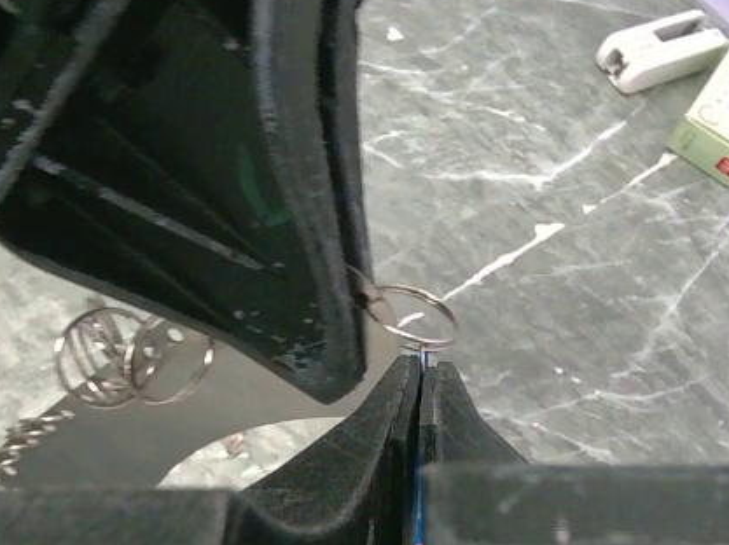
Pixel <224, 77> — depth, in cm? 11.4 cm
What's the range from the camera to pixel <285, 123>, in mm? 110 mm
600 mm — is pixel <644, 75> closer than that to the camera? Yes
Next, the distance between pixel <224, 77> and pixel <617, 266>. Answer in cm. 34.2 cm
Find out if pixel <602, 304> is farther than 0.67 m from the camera No
